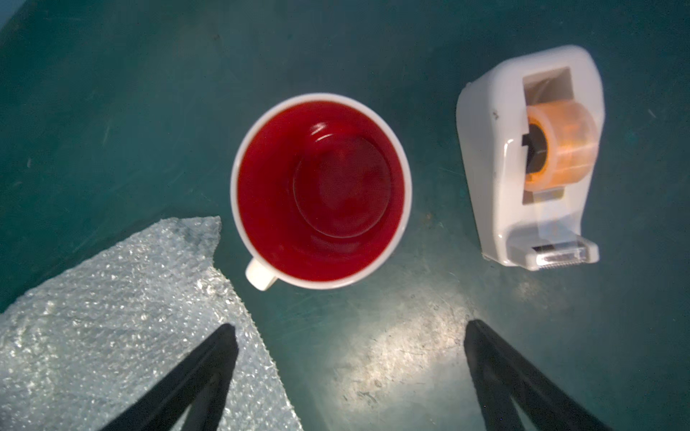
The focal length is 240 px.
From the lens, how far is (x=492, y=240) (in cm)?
15.8

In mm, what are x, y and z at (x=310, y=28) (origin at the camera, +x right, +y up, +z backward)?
(-24, 129, -183)

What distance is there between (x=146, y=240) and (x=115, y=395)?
0.150 m

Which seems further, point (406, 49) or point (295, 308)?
point (295, 308)

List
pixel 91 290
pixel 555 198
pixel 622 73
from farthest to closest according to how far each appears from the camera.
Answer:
1. pixel 91 290
2. pixel 622 73
3. pixel 555 198

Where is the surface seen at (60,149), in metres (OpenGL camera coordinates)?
(-0.258, 0.052, -0.220)

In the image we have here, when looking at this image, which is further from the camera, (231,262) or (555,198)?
(231,262)

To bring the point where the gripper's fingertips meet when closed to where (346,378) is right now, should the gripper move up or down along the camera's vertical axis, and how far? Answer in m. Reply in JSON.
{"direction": "down", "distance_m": 0.081}

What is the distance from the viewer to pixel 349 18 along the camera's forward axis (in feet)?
0.588

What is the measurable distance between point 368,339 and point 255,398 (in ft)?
0.378

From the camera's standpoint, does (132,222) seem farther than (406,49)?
Yes

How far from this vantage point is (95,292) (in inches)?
8.90

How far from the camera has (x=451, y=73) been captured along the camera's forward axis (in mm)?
174

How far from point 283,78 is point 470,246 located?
0.188 metres

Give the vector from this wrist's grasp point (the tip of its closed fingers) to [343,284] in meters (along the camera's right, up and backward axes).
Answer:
(0.000, 0.021, -0.009)

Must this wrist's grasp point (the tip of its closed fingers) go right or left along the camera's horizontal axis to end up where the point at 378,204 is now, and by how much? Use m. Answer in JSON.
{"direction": "right", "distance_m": 0.026}

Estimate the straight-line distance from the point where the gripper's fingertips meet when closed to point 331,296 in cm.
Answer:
10.5

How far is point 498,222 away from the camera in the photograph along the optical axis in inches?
5.85

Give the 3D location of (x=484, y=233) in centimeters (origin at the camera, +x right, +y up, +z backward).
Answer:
(9.8, -1.5, -16.7)

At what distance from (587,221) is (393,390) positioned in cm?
18.8

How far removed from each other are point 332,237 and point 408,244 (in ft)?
0.192

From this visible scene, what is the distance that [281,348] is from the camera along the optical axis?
0.208 m

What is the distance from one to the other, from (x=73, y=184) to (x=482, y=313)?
370 mm

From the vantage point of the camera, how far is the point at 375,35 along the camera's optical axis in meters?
0.178

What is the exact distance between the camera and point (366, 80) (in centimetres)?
18.1

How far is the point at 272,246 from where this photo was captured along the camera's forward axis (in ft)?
0.408

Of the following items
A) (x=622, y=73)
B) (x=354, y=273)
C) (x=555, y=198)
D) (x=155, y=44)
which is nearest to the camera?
(x=354, y=273)
